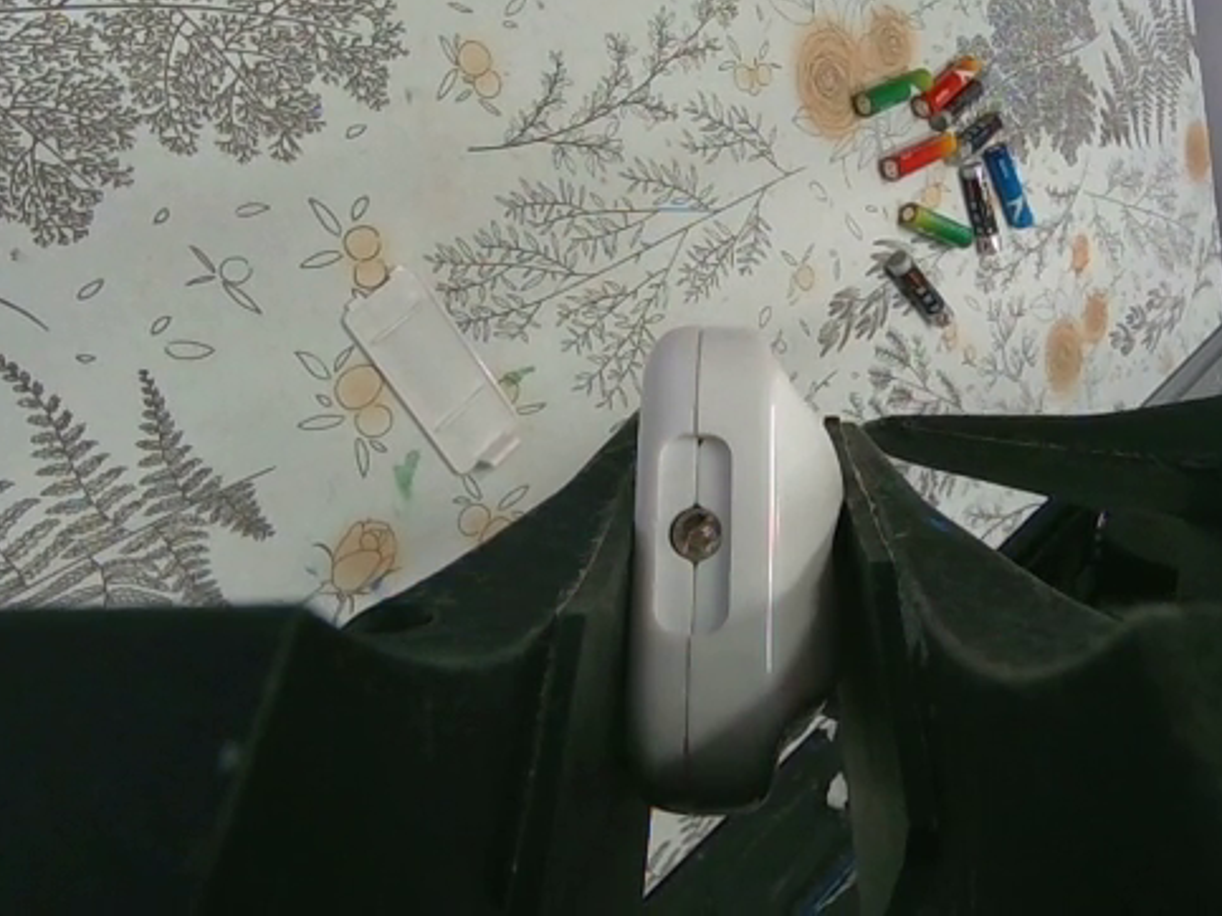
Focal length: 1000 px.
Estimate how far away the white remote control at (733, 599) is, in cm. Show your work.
Actual span: about 4.7 cm
Edge pixels: (725, 807), (745, 330)
Span in pixels = sqrt((745 - 725)^2 + (807 - 330)^2) = 477 px
Depth = focal length * actual span / span in pixels = 1000 * 4.7 / 477 = 9.9 cm
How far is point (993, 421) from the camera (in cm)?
17.5
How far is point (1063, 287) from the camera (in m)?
0.518
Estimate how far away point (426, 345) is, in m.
0.265
